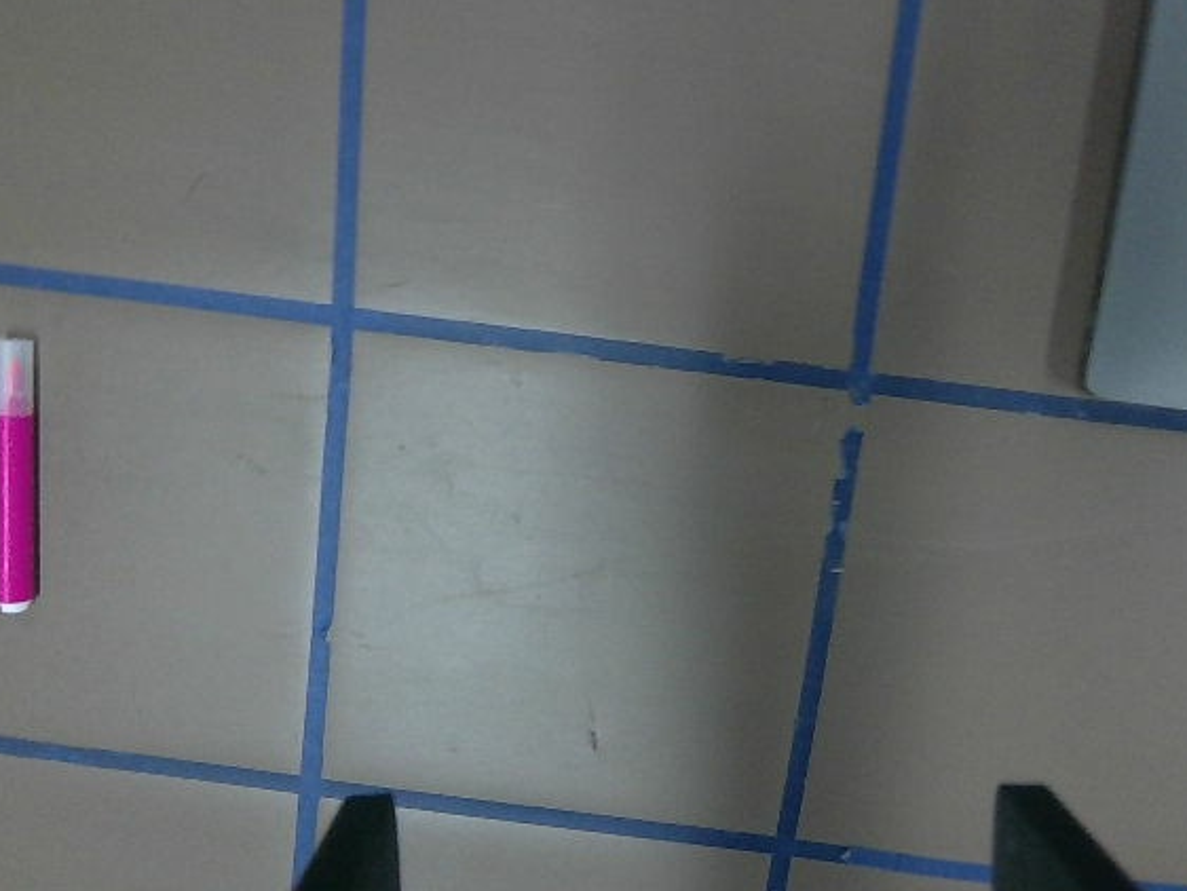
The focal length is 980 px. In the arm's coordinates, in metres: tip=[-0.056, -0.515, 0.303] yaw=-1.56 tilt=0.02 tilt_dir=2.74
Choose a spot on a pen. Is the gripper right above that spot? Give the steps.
Pen: pixel (13, 355)
Spot straight below the gripper: (650, 494)
Gap right in the image ≈ -0.292 m
Gap up in the image ≈ 0.072 m
Image right, in the arm's axes = (cos(yaw), sin(yaw)) = (cos(-1.56), sin(-1.56)) = (0.011, -1.000)
Image up, in the arm's axes = (-sin(yaw), cos(yaw)) = (1.000, 0.011)
Move = gap right × image right + gap up × image up = -0.292 × (0.011, -1.000) + 0.072 × (1.000, 0.011) = (0.069, 0.293) m
Target = tip + move = (-0.056, -0.515) + (0.069, 0.293) = (0.013, -0.222) m
Length of the move = √(0.069² + 0.293²) = 0.301 m
Lined up (within 0.02 m)? 0.301 ≥ 0.02, so no
